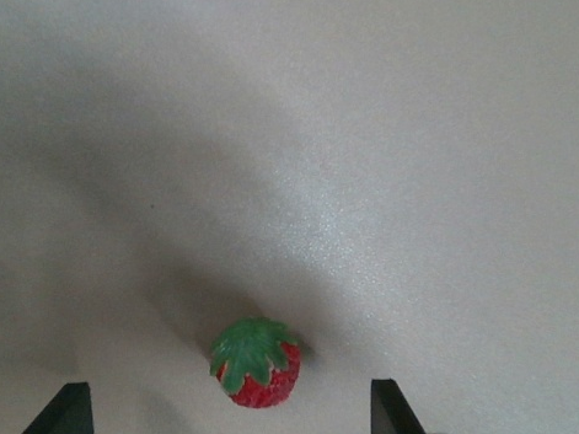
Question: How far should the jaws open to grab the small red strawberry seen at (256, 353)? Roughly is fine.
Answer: 0.03 m.

